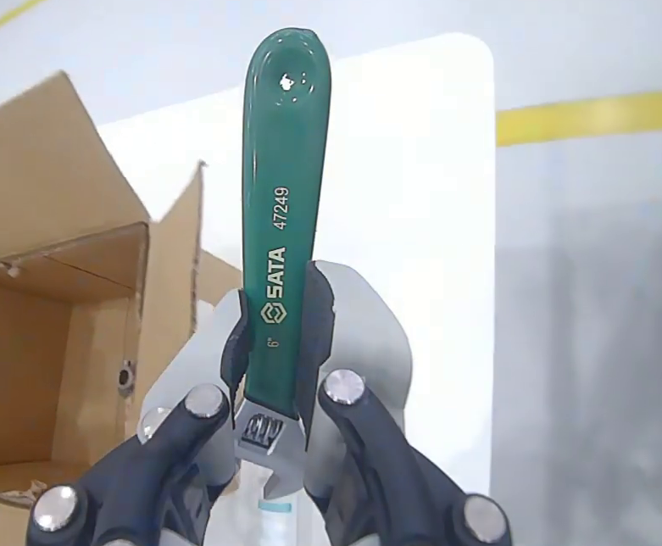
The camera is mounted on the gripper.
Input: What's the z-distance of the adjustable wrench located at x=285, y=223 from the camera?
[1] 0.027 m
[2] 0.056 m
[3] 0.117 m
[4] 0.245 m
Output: [3] 0.117 m
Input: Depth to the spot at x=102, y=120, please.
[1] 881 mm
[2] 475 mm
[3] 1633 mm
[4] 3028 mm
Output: [3] 1633 mm
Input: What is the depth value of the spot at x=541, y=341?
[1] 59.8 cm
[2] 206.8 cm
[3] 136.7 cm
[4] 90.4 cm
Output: [4] 90.4 cm
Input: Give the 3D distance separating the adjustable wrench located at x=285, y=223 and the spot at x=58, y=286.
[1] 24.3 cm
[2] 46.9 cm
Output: [2] 46.9 cm
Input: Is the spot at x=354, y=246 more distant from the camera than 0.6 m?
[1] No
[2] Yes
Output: [1] No
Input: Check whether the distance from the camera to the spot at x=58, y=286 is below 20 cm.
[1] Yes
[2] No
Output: [2] No
